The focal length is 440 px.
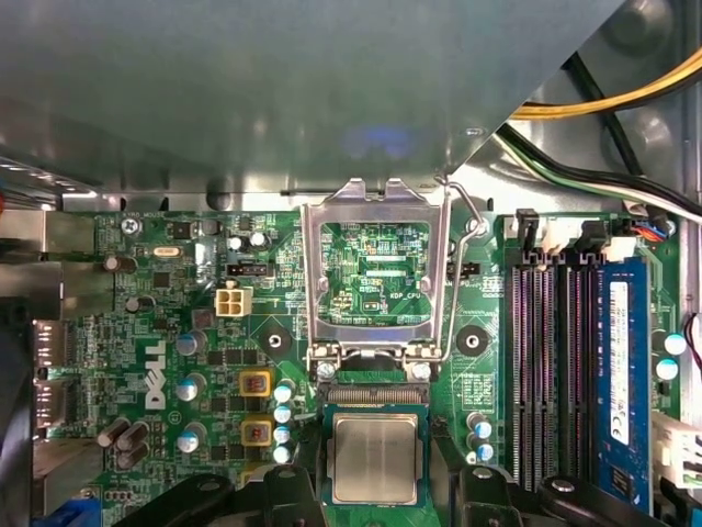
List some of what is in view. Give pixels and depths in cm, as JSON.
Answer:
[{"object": "thin silver-grey square cpu", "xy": [375, 455], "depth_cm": 15.2}]

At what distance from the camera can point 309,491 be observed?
0.321 ft

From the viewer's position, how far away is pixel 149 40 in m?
0.060

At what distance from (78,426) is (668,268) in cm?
23.6

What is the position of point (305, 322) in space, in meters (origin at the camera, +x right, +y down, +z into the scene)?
(-0.018, 0.020, 0.166)

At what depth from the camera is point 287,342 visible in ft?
0.543

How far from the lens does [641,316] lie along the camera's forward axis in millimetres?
135

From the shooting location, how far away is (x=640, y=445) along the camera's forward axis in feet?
0.442

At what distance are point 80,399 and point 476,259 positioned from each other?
0.531 ft

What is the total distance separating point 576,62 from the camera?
0.570ft

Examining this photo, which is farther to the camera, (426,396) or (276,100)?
(426,396)

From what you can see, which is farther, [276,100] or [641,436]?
[641,436]

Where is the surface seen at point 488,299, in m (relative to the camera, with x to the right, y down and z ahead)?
(0.053, 0.012, 0.166)

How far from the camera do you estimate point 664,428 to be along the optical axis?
0.485ft

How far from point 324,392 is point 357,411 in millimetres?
15

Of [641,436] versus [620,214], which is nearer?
[641,436]

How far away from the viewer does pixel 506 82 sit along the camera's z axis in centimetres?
7.3

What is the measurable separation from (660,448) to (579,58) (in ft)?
0.490
